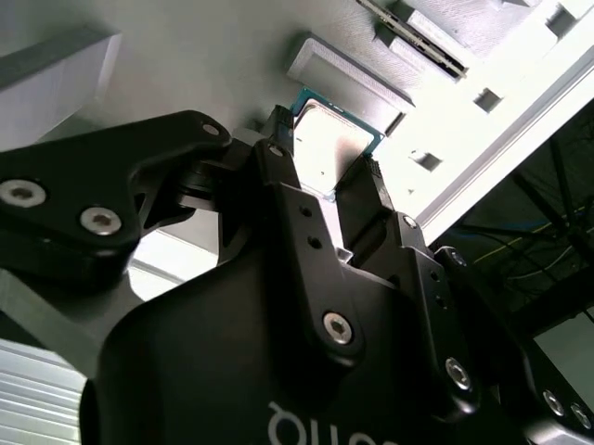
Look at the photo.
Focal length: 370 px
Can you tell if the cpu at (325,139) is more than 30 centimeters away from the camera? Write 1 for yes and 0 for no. 0
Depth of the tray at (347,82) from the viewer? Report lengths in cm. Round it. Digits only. 16
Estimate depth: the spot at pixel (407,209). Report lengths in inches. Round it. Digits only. 9
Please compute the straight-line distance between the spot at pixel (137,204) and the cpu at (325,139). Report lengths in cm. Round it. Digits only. 8
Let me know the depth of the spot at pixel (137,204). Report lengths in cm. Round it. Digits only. 9
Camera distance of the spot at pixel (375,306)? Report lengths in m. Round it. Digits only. 0.09
